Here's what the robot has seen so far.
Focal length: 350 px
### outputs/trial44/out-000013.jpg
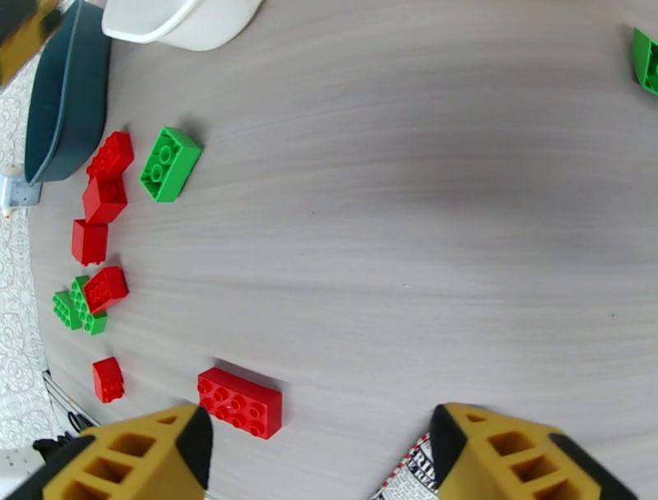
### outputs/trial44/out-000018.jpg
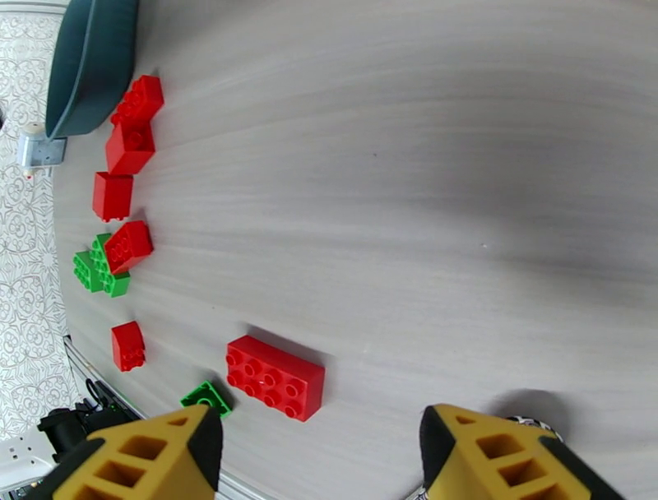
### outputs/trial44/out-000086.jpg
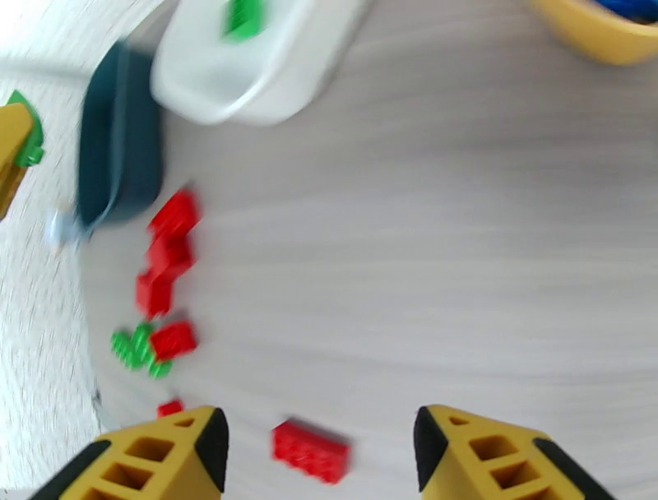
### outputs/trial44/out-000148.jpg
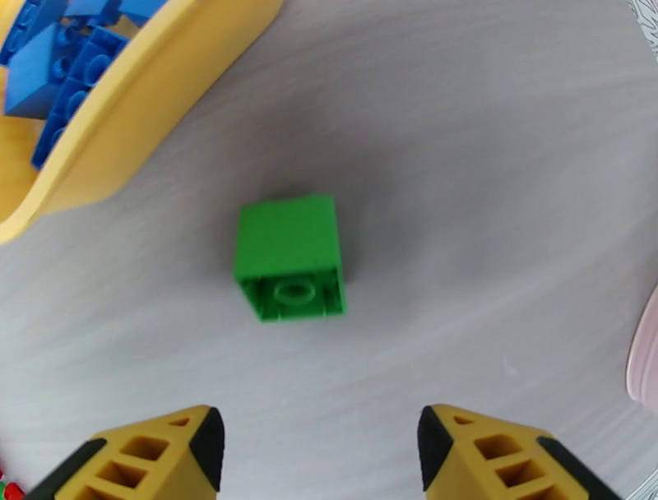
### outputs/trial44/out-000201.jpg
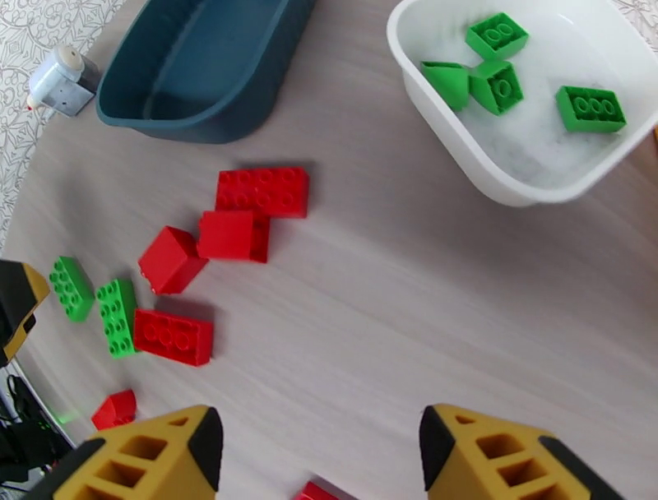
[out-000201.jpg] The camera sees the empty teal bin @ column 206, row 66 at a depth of 0.273 m.
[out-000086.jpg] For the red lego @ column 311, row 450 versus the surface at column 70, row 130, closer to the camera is the red lego @ column 311, row 450.
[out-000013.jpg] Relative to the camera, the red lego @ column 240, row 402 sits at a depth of 0.210 m.
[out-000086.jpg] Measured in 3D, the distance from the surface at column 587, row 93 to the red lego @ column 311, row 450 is 0.306 m.
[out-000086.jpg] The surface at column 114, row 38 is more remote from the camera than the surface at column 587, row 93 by 0.327 m.
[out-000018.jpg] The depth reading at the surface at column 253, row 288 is 0.215 m.
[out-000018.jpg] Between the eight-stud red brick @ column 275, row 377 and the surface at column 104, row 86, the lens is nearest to the eight-stud red brick @ column 275, row 377.
